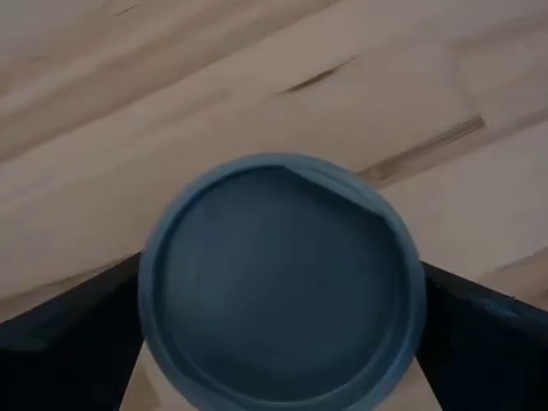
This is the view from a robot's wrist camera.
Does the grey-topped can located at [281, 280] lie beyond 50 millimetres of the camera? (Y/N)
Y.
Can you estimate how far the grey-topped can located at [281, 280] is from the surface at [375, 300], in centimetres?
About 2.3 centimetres.
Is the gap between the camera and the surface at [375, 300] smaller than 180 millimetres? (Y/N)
Y.
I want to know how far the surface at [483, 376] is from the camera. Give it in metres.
About 0.074 metres.
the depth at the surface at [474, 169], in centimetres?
About 14.5 centimetres.
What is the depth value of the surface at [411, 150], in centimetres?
About 14.5 centimetres.
